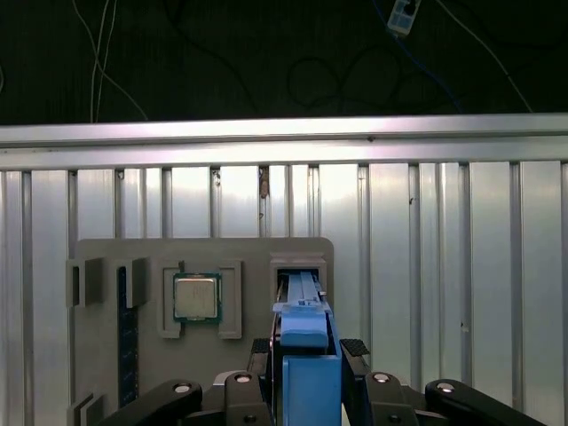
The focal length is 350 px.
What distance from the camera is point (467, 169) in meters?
0.28

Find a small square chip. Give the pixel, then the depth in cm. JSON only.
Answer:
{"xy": [196, 297], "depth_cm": 26.4}

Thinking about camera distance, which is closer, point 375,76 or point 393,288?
point 393,288

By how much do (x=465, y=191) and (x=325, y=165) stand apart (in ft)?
0.38

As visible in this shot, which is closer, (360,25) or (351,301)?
(351,301)

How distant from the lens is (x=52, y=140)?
0.29m

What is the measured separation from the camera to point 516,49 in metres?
1.07

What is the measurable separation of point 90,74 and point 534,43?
1393 millimetres

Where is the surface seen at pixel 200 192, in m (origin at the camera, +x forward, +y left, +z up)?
(0.286, 0.067, 0.021)

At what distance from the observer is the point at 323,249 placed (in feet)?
0.91

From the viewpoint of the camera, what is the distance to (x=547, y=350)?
10.84 inches

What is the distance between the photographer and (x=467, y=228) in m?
0.28

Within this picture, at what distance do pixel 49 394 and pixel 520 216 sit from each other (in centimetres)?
41.1

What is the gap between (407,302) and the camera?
0.28 meters

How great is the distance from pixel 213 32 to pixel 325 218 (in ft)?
3.37

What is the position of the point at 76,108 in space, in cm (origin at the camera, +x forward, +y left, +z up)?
(111.6, 65.9, 35.1)

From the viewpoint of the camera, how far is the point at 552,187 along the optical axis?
0.906 feet

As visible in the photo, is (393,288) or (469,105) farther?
(469,105)
